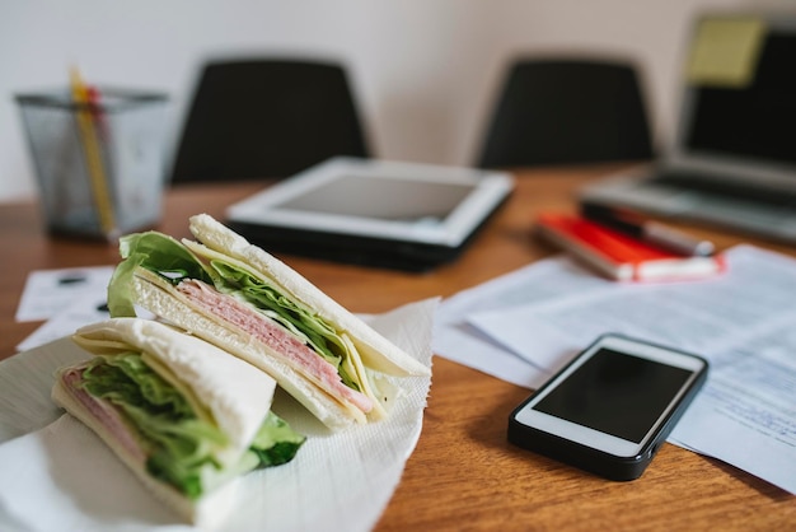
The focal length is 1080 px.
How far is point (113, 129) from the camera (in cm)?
72.7
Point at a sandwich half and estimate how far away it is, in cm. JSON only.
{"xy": [263, 318], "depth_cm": 49.6}
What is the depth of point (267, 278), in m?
0.507
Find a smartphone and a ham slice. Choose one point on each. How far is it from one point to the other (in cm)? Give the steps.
Smartphone: at (610, 405), depth ~ 51.5 cm
Ham slice: at (274, 340), depth ~ 49.4 cm
Gap in the image plane ~ 16.2 cm
Depth gap = 51.5 - 49.4 = 2.1 cm
Total distance = sqrt(gap in the image plane**2 + depth gap**2) = sqrt(16.2**2 + 2.1**2) = 16.3 cm
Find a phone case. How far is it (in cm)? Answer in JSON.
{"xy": [594, 455], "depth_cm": 48.0}
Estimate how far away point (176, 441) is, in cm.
43.6
